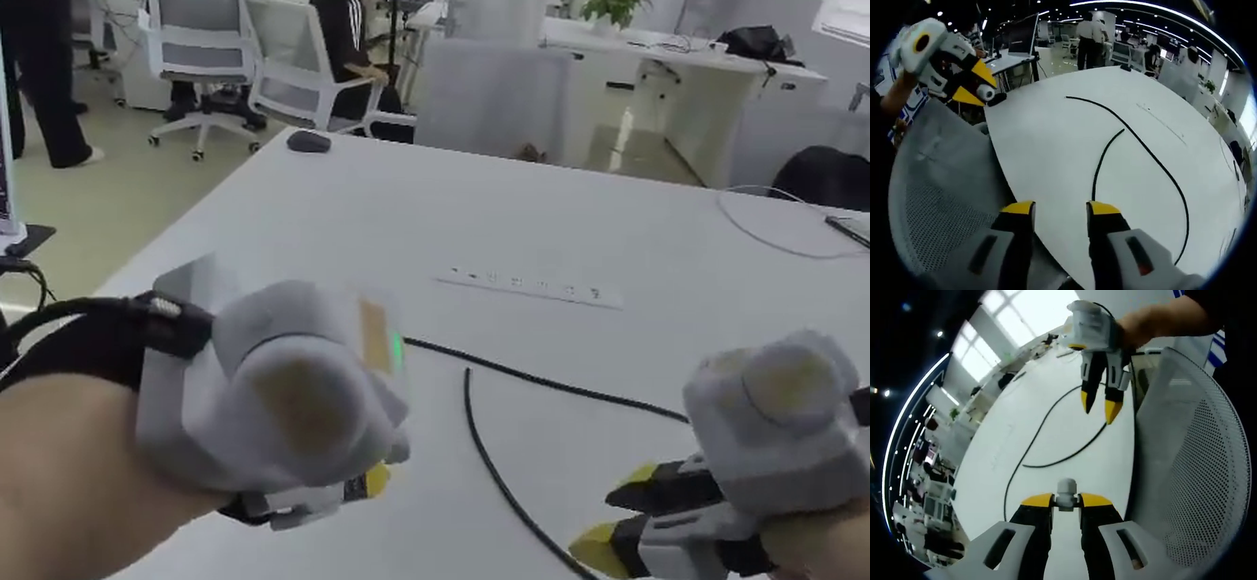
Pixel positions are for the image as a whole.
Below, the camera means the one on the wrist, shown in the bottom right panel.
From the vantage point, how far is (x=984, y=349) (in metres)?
2.073

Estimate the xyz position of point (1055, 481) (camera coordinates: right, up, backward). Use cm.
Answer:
(-2.8, -12.9, -35.2)

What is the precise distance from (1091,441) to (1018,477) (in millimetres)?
284

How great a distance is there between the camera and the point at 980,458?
0.651 meters

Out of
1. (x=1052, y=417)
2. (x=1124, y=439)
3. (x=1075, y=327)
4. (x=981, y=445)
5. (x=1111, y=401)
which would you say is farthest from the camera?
(x=981, y=445)

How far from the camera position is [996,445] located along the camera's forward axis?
620 millimetres

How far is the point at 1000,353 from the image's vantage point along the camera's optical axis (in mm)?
2122

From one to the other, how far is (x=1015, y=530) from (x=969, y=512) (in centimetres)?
74.1

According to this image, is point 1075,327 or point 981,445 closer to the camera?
point 1075,327

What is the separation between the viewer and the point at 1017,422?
63.4 centimetres

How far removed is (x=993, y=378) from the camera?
140.2 cm

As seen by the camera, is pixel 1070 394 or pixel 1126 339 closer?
pixel 1126 339

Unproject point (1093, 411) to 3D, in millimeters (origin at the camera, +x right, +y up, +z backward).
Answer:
(96, 89, -432)

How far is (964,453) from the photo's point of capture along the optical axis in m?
1.022

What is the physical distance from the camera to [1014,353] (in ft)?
6.936

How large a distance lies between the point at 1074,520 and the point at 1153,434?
0.907 ft

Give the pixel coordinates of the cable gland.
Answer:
[1065, 488]

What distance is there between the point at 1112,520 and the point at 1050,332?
8.141 feet
